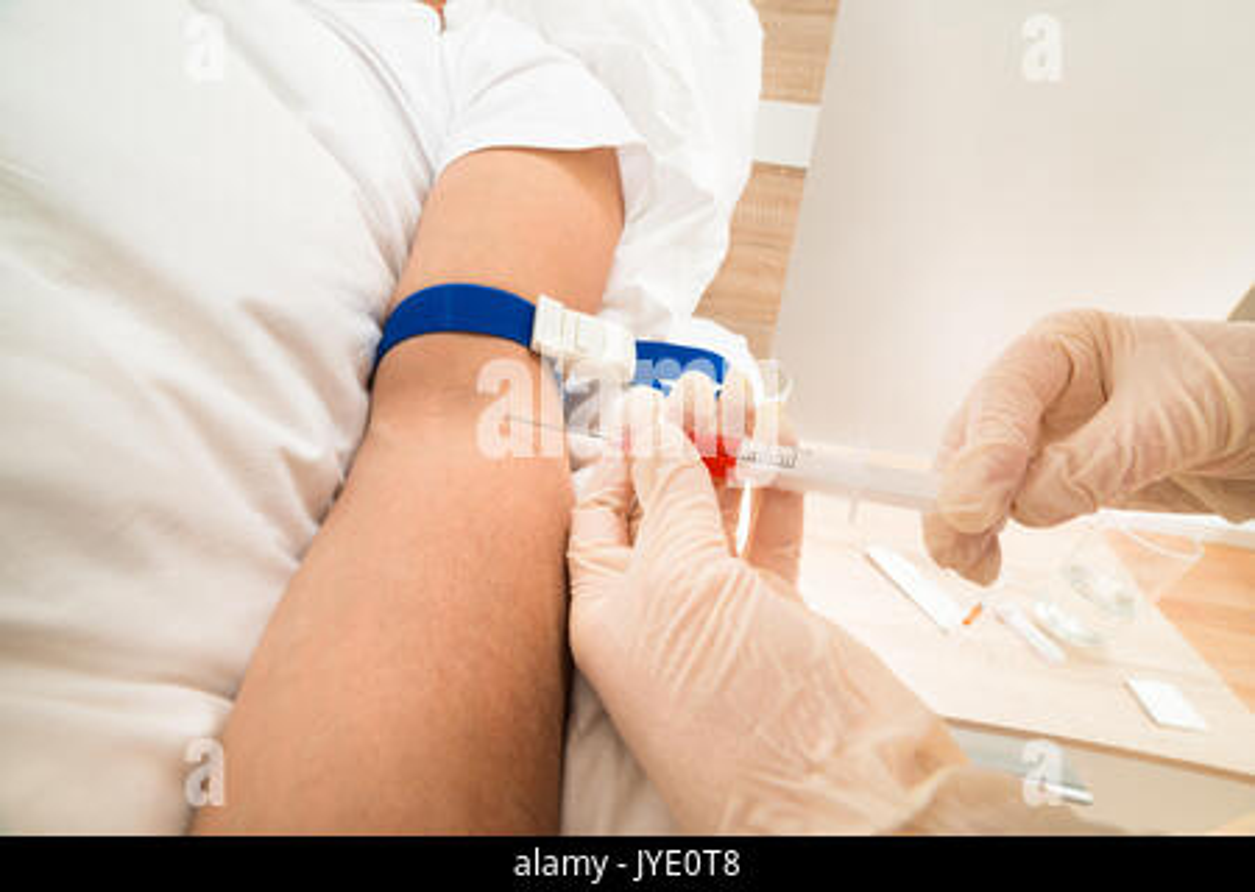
Straight-line distance, the syringe seen at column 812, row 472 to the white latex glove seen at column 737, row 656: 9.5 cm.
Straight-line distance, pixel column 472, row 397 to pixel column 1172, row 143: 41.4 cm.
Straight-line distance, pixel column 344, row 129 to pixel column 743, row 645: 23.9 cm.
Seen from the camera, of the syringe seen at column 812, row 472 and the white latex glove seen at column 737, row 656 the further one is the syringe.
The picture puts pixel column 344, row 129 at a depth of 24.4 cm.
The z-distance from the camera to pixel column 472, row 397 is 23.8 cm.
For pixel column 743, row 645 versus pixel column 1172, row 143, the deeper object is pixel column 1172, row 143.
